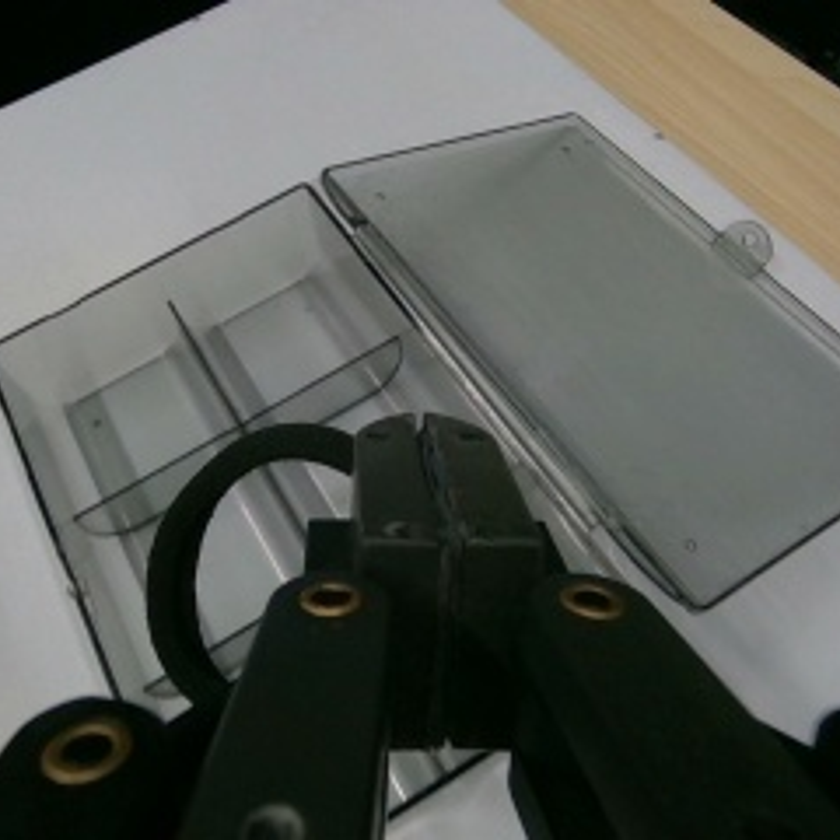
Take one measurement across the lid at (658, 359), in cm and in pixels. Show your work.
Actual size ≈ 18.4 cm
Opposite edges: (452, 141), (818, 527)
Apparent size = √((818 − 452)² + (527 − 141)²) = 532 px
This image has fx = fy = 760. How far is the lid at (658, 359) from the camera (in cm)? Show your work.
Distance = focal length × actual size ÷ apparent size = 760 × 18.4 ÷ 532 = 26.3 cm
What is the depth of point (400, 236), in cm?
25.6
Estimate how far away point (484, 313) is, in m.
0.278
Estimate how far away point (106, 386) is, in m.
0.290
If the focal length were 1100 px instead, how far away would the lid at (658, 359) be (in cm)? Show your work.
Distance = focal length × actual size ÷ apparent size = 1100 × 18.4 ÷ 532 = 38.0 cm
